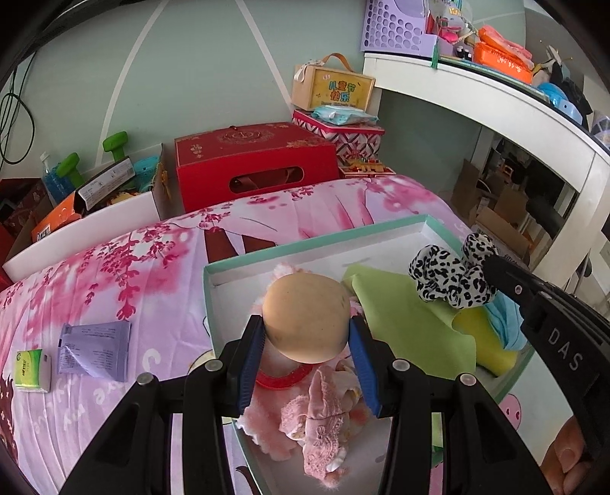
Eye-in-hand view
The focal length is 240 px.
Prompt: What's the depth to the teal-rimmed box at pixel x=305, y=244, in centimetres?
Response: 24.1 cm

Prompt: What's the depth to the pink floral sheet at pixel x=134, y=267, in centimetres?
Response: 23.1 cm

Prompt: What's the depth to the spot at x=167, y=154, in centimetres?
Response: 49.7 cm

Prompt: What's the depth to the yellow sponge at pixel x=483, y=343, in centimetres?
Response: 15.2 cm

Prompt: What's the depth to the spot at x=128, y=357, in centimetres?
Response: 15.8 cm

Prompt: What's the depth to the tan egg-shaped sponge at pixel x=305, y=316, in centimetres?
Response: 11.1 cm

